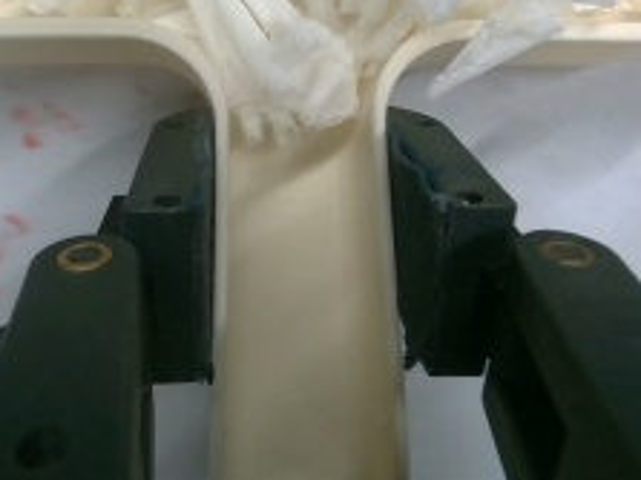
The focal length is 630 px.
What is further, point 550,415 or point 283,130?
point 283,130

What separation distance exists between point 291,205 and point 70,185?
4.3 centimetres

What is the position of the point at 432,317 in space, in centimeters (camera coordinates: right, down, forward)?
(1.4, 0.9, 8.0)

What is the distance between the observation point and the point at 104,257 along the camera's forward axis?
69 mm

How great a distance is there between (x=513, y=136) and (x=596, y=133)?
17mm

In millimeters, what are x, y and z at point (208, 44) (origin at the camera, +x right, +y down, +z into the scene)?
(-17, -30, 92)

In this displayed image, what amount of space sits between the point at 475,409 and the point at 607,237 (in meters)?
0.042

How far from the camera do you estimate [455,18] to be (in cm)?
9.5

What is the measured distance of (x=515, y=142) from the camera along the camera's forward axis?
123 millimetres

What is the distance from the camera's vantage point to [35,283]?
6.4cm

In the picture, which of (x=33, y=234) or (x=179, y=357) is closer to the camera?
(x=179, y=357)

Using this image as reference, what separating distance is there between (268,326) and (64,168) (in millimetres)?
49

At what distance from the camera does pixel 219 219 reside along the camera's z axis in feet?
0.289

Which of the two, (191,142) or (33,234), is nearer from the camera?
(191,142)

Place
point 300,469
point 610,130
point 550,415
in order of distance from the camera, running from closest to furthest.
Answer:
point 550,415 < point 300,469 < point 610,130

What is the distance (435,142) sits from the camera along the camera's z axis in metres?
0.089

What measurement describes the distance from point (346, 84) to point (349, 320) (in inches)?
1.41

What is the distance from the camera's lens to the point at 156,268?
7.2 centimetres

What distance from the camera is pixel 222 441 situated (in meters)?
0.089

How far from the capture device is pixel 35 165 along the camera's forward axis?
110 mm

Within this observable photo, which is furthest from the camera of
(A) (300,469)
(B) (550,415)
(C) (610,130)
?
(C) (610,130)

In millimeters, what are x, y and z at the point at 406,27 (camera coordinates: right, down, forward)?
(13, -33, 96)
